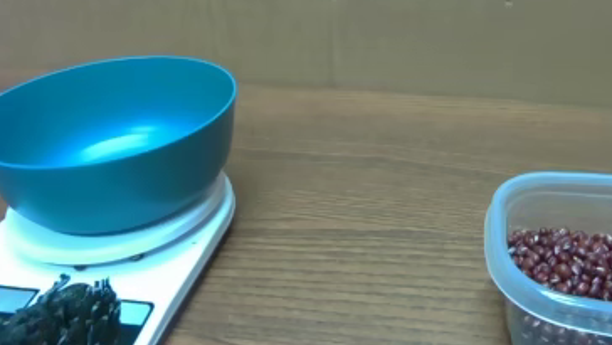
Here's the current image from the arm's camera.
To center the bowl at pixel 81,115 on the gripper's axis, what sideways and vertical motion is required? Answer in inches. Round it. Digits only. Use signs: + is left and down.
(9, 4)

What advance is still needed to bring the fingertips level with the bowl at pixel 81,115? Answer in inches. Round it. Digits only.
12

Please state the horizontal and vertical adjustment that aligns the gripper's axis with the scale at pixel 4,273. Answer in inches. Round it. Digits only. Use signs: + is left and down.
(9, 6)

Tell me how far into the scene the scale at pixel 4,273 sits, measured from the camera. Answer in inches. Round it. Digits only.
13

